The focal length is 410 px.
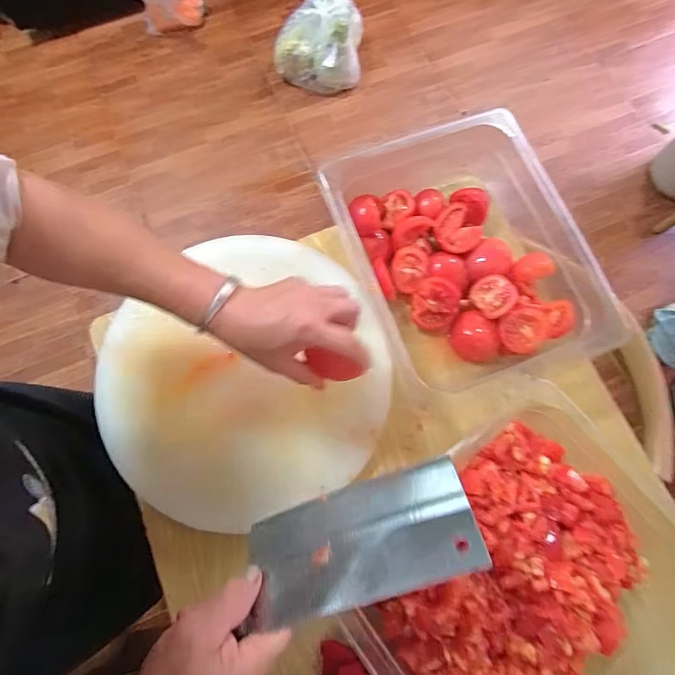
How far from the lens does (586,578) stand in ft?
1.41

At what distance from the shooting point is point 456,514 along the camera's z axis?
319mm

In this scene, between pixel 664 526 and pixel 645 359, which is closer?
pixel 664 526

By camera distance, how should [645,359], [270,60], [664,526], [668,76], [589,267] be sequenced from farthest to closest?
[668,76], [270,60], [645,359], [589,267], [664,526]

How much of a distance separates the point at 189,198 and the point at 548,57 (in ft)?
4.82

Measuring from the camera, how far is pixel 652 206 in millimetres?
1394

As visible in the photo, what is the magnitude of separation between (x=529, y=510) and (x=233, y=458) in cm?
33.6

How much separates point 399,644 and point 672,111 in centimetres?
196.3

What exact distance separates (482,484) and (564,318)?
22.6 centimetres

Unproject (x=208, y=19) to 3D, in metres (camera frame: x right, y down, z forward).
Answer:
(-0.484, -1.177, 1.444)

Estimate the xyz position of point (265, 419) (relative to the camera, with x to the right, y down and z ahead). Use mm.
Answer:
(-92, 102, 516)

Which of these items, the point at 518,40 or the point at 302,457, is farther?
the point at 518,40

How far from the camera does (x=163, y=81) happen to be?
1.44m

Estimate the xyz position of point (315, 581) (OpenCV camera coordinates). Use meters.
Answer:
(-0.019, 0.188, 0.326)

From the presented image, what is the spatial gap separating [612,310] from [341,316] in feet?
1.02

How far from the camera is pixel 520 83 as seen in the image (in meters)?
1.52

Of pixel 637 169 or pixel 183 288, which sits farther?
pixel 637 169

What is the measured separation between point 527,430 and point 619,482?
0.10m

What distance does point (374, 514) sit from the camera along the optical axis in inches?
13.54

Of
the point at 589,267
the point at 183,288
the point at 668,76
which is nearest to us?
the point at 183,288

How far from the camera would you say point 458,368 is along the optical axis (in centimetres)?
54.1

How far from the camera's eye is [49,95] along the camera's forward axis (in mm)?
1412

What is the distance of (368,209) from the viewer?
0.53 meters
